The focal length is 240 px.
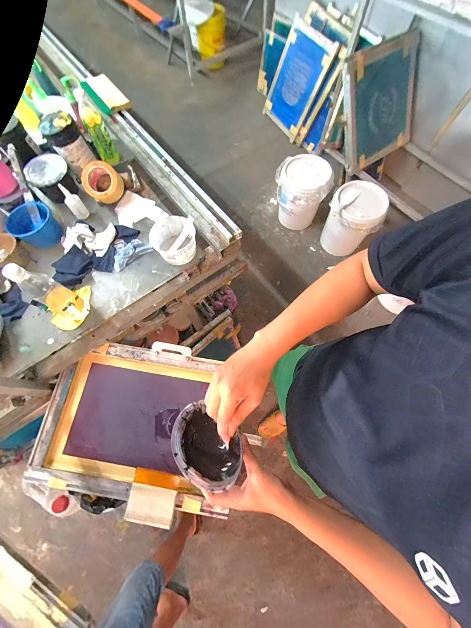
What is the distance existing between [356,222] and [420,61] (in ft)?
3.16

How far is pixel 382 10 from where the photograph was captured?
1152 millimetres

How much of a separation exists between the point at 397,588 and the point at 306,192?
1.56 metres

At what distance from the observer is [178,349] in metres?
0.70

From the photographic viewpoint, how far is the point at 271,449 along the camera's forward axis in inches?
46.91

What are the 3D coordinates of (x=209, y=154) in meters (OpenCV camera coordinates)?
(-0.228, -1.388, 2.052)

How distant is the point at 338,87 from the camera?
1.29 m

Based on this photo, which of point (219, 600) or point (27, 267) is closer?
point (27, 267)

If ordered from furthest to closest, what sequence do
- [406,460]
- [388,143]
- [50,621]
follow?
1. [388,143]
2. [50,621]
3. [406,460]

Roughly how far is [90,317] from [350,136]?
5.561ft

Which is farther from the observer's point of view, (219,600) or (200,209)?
(219,600)

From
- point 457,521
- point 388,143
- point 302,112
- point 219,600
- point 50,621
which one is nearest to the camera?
point 457,521

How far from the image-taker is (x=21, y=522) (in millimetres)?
1154

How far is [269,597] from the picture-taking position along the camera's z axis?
102.6cm

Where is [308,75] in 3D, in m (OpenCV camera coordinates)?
(0.519, -1.685, 1.670)

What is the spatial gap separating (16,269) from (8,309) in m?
0.28

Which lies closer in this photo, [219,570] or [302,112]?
[219,570]

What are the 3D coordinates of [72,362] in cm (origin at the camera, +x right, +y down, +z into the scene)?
(-47.5, 14.2, 68.7)

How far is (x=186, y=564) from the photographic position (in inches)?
41.75

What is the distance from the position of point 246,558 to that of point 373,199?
6.444 feet

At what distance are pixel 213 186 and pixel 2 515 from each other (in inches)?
98.90

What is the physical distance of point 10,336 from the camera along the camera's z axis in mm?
651

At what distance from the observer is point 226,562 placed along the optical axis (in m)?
1.06
